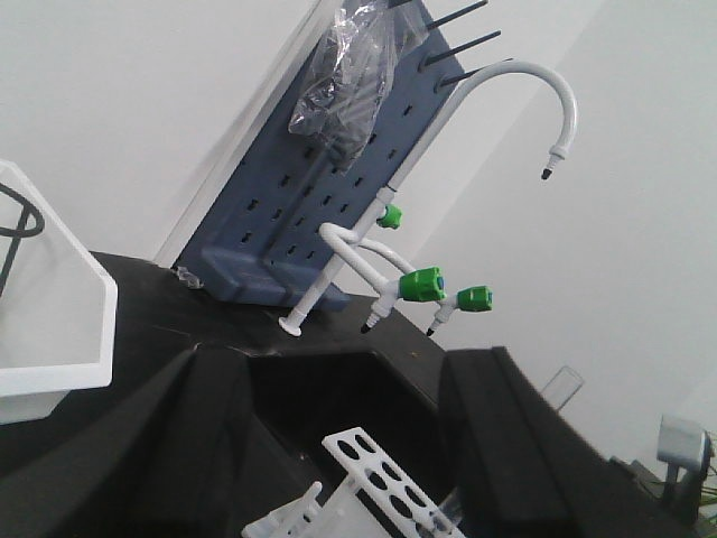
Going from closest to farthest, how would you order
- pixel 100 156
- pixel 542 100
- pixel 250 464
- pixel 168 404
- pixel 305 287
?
pixel 168 404, pixel 250 464, pixel 100 156, pixel 305 287, pixel 542 100

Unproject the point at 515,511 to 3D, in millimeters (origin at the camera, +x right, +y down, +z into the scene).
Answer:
(22, 34, 71)

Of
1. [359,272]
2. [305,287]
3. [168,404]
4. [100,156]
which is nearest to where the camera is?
[168,404]

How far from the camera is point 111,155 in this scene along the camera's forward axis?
2.153ft

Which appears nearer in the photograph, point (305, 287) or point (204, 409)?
point (204, 409)

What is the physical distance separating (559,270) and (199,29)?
40.39 inches

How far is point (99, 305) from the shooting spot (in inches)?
16.58

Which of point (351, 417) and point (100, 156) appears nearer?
point (100, 156)

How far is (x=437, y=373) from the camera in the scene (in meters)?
1.236

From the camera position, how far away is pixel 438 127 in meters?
0.852

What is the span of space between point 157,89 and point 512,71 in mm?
482

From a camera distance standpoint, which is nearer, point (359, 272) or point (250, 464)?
point (250, 464)

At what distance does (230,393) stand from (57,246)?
40.7 centimetres

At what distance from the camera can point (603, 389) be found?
127.2 cm

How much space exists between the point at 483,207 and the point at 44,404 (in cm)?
120.6

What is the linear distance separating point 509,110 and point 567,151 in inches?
28.47

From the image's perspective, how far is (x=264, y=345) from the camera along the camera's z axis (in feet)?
2.607

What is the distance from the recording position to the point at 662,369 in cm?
122.2

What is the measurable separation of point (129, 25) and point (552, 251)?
1.090 meters

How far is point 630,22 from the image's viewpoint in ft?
4.292

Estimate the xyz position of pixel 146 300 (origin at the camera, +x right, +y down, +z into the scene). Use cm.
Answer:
(-25.0, 7.1, 69.1)

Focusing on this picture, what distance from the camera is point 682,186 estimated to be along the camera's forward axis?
1.232 m

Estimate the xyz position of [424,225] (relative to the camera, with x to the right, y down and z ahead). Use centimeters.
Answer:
(20.3, -4.8, 144.7)
